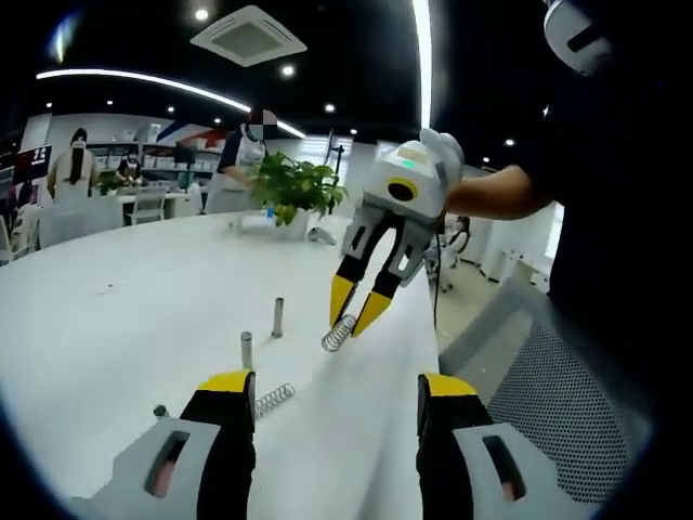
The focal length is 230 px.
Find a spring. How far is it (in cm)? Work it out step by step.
Pixel: (338, 336)
Edges: (325, 349), (355, 317)
Size in the image = √((355 − 325)² + (349 − 317)²) = 44 px
True size ≈ 4.0 cm
Depth = focal length × true size / size in the image = 230 × 4.0 / 44 = 20.9 cm
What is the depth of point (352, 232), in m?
0.220
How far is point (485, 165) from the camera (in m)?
4.027
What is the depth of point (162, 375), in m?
0.172
